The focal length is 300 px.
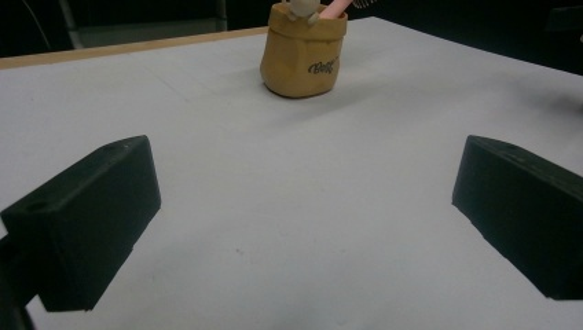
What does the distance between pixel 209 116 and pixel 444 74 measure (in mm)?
337

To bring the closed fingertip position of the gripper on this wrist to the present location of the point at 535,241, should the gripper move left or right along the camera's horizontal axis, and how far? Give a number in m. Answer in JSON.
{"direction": "right", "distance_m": 0.051}

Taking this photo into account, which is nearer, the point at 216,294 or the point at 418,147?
the point at 216,294

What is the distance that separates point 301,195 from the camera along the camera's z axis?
0.198 metres

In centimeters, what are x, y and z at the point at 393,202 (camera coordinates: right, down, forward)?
(6.9, 2.5, 20.3)

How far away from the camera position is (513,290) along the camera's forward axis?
0.158 m

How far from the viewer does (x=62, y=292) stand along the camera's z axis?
57mm

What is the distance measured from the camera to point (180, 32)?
5.394 ft

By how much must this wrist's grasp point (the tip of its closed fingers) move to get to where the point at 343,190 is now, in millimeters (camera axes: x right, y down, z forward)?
(31, 22, 100)

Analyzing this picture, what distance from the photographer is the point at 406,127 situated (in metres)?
0.289

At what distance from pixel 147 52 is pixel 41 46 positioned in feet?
4.288

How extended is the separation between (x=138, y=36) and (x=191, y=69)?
1.472 metres

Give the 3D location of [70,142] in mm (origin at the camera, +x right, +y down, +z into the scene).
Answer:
(-163, -17, 218)

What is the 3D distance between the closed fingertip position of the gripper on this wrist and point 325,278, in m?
0.077

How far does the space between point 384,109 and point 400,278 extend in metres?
0.202

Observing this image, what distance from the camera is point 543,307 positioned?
0.498ft

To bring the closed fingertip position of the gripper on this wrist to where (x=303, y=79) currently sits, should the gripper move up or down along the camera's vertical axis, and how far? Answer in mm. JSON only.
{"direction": "up", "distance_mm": 80}

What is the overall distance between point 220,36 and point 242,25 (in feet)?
4.756

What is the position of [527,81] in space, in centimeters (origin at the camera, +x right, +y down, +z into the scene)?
(33.9, -12.1, 42.7)

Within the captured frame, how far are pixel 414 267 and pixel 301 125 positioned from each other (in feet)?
0.501

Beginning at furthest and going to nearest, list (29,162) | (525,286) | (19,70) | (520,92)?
(520,92)
(19,70)
(29,162)
(525,286)

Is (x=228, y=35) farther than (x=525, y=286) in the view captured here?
Yes

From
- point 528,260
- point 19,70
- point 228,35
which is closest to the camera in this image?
point 528,260

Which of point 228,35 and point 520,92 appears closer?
point 520,92

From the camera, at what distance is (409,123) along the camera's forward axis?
29.6 cm

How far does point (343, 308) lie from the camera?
0.459ft

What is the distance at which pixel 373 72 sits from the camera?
0.399 meters
